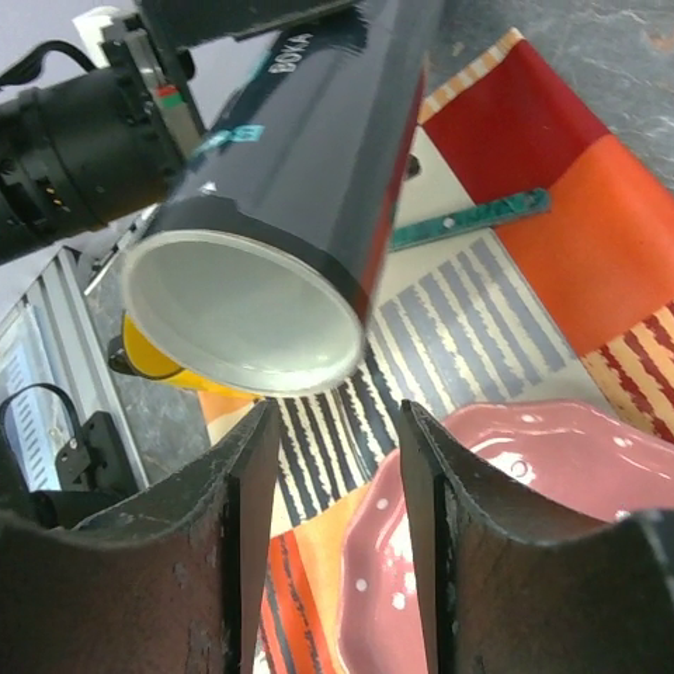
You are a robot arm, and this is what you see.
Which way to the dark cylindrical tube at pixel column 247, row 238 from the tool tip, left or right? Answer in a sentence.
To bring the tool in line with the dark cylindrical tube at pixel column 247, row 238, nudge it left.
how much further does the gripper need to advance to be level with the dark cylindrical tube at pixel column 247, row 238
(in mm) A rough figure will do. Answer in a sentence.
Measured along the approach axis, the fingertips are short of the dark cylindrical tube at pixel column 247, row 238 by 16 mm.
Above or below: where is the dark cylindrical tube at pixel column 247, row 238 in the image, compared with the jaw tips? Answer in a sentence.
The dark cylindrical tube at pixel column 247, row 238 appears above the jaw tips in the image.
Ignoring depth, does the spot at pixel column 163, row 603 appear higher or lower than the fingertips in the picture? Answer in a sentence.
The spot at pixel column 163, row 603 is lower in the picture.
